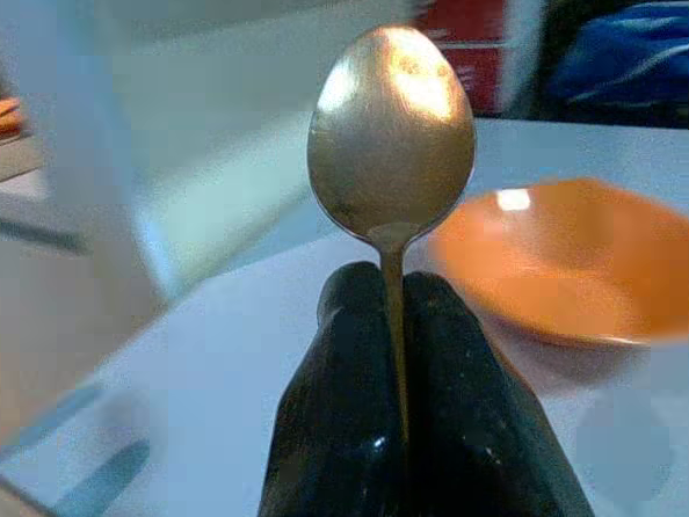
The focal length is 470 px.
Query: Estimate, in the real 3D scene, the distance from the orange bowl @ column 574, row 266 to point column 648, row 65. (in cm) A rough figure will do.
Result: 47 cm.
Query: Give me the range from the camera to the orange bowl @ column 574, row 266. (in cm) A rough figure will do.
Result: 31 cm.
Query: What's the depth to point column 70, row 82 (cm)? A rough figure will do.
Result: 30 cm.
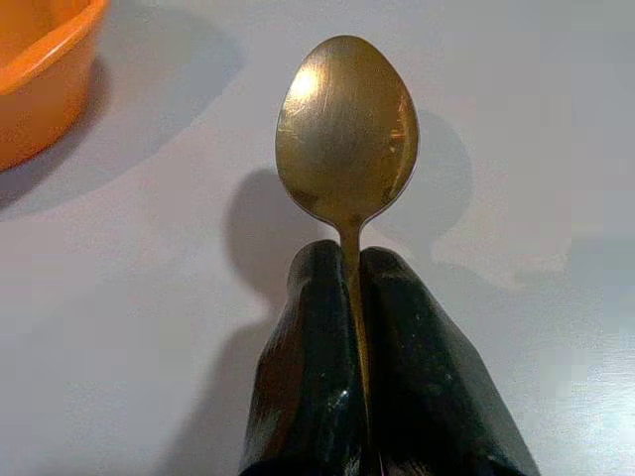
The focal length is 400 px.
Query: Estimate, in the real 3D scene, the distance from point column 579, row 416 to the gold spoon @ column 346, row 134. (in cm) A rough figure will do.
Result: 11 cm.
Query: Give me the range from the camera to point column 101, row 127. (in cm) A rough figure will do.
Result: 19 cm.
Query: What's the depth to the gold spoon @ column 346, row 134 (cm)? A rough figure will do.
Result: 11 cm.
